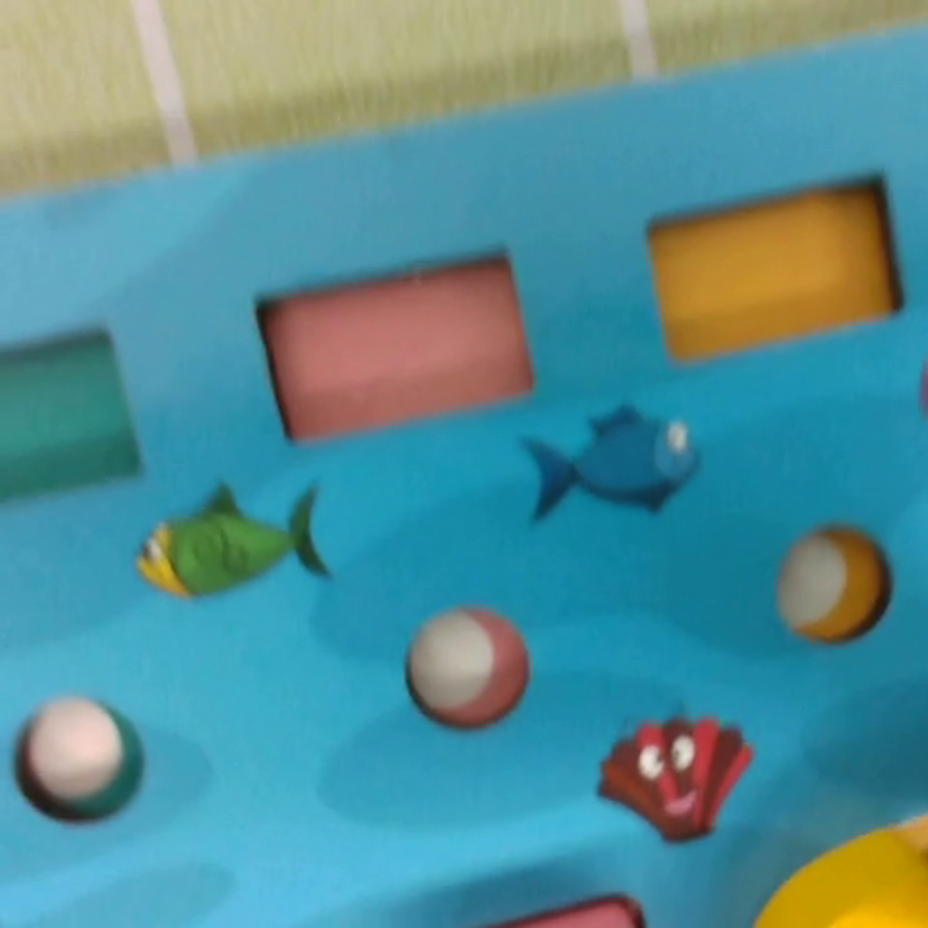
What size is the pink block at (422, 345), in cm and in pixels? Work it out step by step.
True size ≈ 2.6 cm
Opposite edges: (272, 372), (520, 328)
Size in pixels = √((520 − 272)² + (372 − 328)²) = 252 px
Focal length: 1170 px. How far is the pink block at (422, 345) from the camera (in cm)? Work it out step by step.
Distance = focal length × true size / size in pixels = 1170 × 2.6 / 252 = 12.1 cm
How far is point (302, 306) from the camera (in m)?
0.120
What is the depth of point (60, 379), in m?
0.118
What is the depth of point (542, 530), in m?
0.122
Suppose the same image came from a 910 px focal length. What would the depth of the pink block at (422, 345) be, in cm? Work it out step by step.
Distance = focal length × true size / size in pixels = 910 × 2.6 / 252 = 9.4 cm
